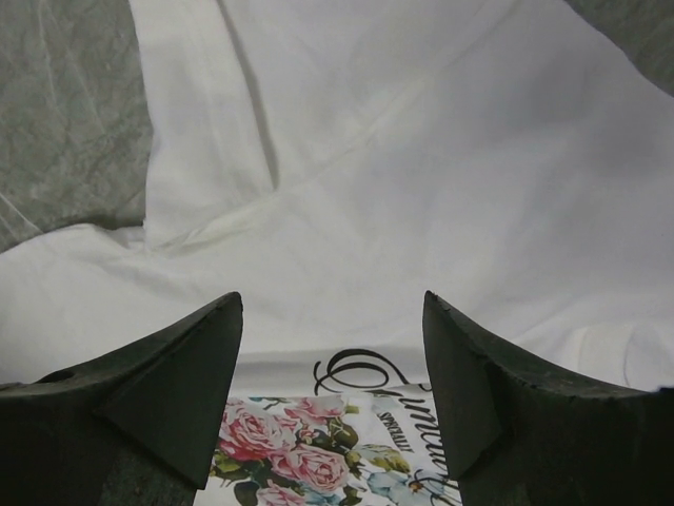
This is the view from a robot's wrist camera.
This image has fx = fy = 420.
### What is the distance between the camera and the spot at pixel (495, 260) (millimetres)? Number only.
213

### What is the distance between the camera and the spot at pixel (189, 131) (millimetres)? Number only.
218

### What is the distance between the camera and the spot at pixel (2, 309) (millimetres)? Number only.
343

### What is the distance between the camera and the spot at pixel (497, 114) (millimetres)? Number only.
178

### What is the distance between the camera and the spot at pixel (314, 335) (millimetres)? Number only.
270

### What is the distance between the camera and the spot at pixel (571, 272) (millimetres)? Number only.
206

